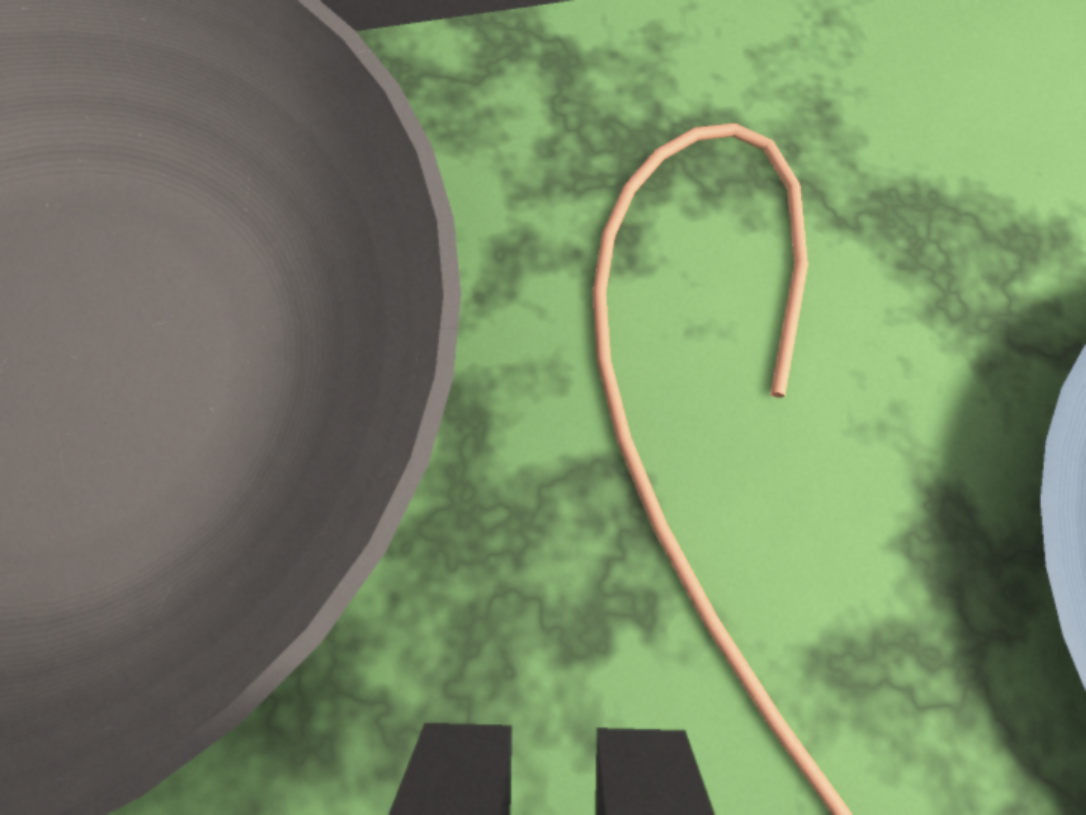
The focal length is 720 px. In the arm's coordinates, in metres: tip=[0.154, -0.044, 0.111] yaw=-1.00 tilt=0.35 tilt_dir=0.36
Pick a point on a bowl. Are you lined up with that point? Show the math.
Bowl: at (198, 369)
Spot straight below the gripper: (530, 732)
Gap right in the image ≈ -0.073 m
Gap up in the image ≈ 0.069 m
Image right, in the arm's axes = (cos(yaw), sin(yaw)) = (cos(-1.00), sin(-1.00)) = (0.540, -0.841)
Image up, in the arm's axes = (-sin(yaw), cos(yaw)) = (0.841, 0.540)
Move = gap right × image right + gap up × image up = -0.073 × (0.540, -0.841) + 0.069 × (0.841, 0.540) = (0.019, 0.099) m
New position = tip + move = (0.154, -0.044) + (0.019, 0.099) = (0.173, 0.055) m
Length of the move = √(0.019² + 0.099²) = 0.101 m
Lined up (within 0.02 m)? 0.101 ≥ 0.02, so no
